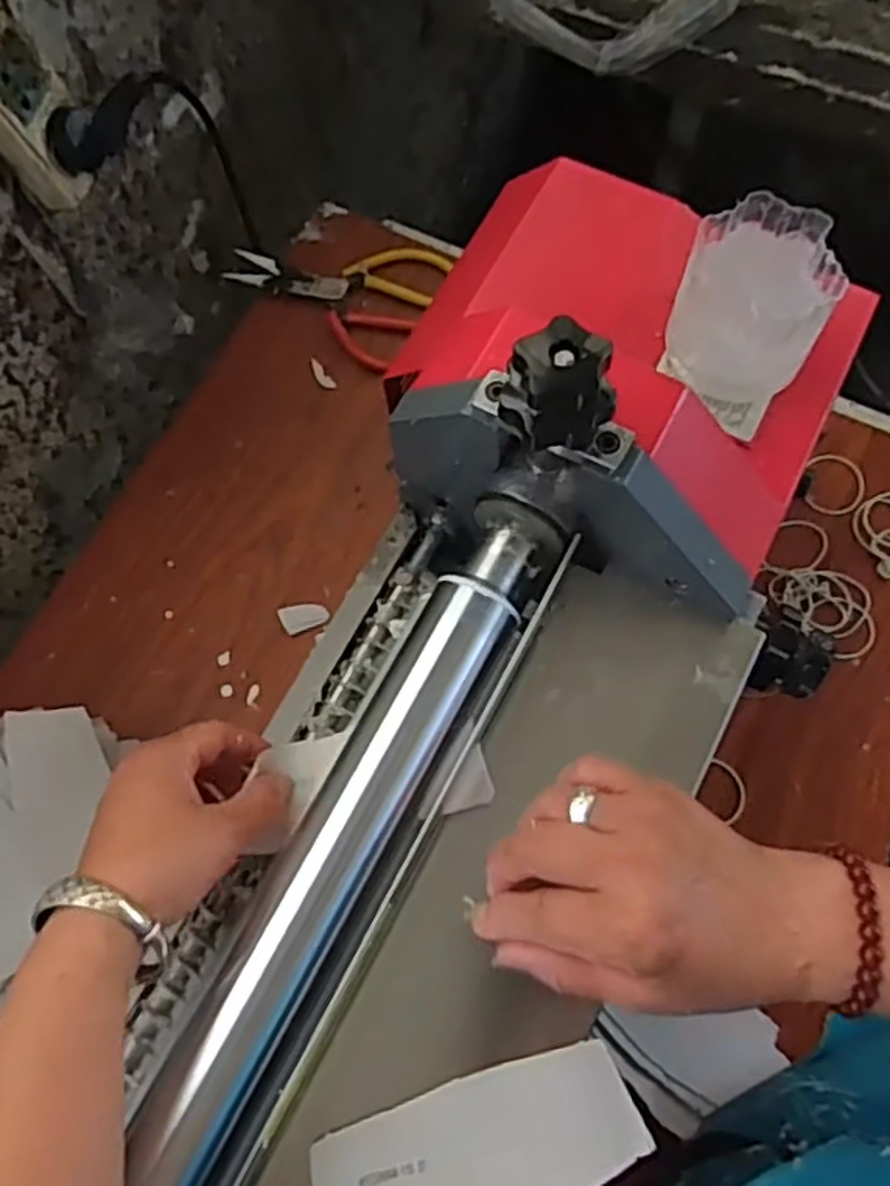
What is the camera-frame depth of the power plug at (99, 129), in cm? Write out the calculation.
Edges: (45, 138), (153, 85)
True size across the line of sight ≈ 7.4 cm
Size in pixels = √((153 − 45)² + (138 − 85)²) = 120 px
Focal length ≈ 880 px
Depth = focal length × true size ÷ size in pixels = 880 × 7.4 ÷ 120 = 54.3 cm
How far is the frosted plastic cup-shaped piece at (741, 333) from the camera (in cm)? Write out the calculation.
Edges: (828, 216), (710, 415)
True size across the line of sight ≈ 11.9 cm
Size in pixels = √((828 − 710)² + (415 − 216)²) = 231 px
Depth = focal length × true size ÷ size in pixels = 880 × 11.9 ÷ 231 = 45.3 cm
